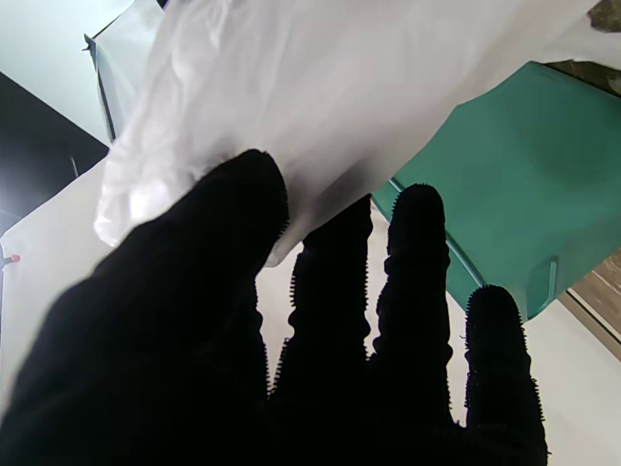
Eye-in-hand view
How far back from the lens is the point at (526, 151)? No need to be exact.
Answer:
Roughly 0.23 m from the viewpoint.
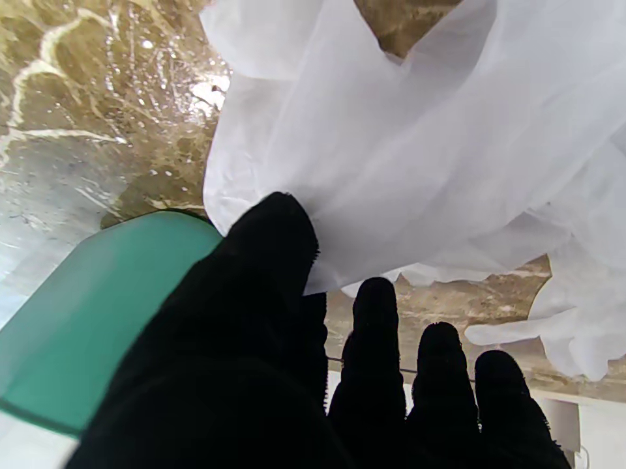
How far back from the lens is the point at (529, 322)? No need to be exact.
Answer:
Roughly 0.25 m from the viewpoint.
